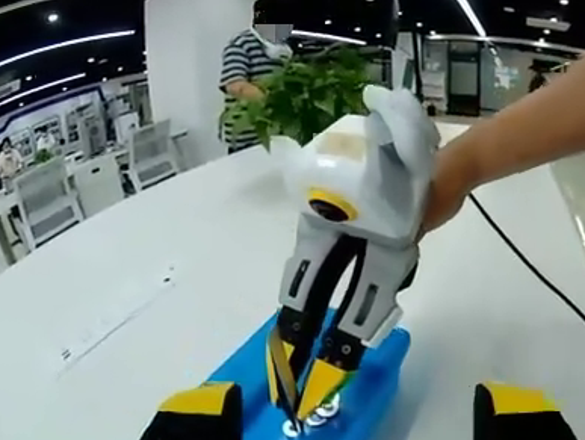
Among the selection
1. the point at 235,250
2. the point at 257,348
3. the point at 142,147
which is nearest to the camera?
the point at 257,348

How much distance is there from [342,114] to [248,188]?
313 millimetres

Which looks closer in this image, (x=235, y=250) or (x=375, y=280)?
(x=375, y=280)

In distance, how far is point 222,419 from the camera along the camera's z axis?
0.076 metres

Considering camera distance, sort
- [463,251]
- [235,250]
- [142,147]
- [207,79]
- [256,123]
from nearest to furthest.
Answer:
[463,251], [235,250], [256,123], [142,147], [207,79]

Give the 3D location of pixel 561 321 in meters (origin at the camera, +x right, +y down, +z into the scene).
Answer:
(0.298, 0.112, 0.251)

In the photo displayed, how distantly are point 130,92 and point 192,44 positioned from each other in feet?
8.775

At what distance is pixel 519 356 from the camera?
9.13 inches

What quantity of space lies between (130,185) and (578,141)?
2.852 m

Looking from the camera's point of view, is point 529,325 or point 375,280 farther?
point 529,325

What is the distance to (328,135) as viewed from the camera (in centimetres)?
16.2

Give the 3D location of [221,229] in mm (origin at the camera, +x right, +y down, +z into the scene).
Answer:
(-139, 16, 615)

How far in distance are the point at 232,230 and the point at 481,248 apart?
1.440 feet

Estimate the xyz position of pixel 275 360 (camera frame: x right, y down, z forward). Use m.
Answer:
(-0.013, 0.088, 0.190)

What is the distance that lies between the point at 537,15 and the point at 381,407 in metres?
6.042

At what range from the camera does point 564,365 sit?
0.658 feet

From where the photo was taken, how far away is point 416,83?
1823mm

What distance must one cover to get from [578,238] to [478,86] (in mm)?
6030

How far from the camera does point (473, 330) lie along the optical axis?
281 mm

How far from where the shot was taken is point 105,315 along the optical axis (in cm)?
40.0

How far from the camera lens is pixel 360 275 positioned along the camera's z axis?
0.194 m

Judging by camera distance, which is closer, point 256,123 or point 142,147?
point 256,123

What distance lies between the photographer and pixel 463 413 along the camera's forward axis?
0.651ft
